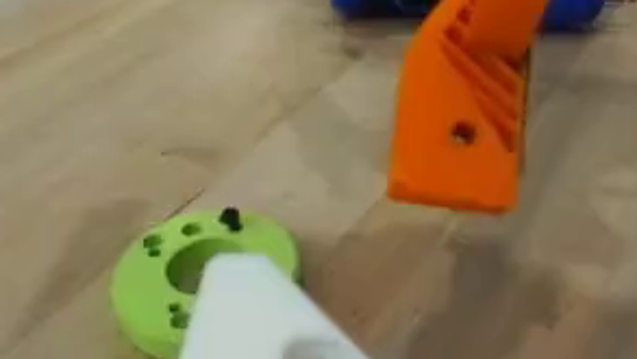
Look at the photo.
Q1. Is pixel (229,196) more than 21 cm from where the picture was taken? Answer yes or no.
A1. yes

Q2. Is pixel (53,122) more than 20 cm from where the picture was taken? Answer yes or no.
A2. yes

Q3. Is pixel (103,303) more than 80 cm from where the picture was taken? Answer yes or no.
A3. no

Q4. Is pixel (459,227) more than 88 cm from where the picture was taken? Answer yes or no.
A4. no

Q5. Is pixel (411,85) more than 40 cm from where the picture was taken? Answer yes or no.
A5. no

